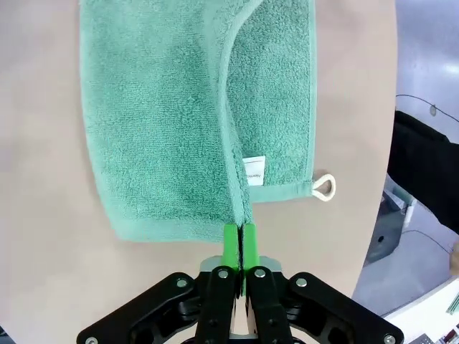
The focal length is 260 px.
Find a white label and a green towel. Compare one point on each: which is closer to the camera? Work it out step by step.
White label: at (254, 164), depth ≈ 22.7 cm
Green towel: at (173, 125), depth ≈ 20.1 cm
Compare the depths: 20.1 < 22.7
Closer to the camera: green towel
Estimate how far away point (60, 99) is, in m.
0.175
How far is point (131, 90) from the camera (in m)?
0.184
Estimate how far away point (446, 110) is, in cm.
130.0
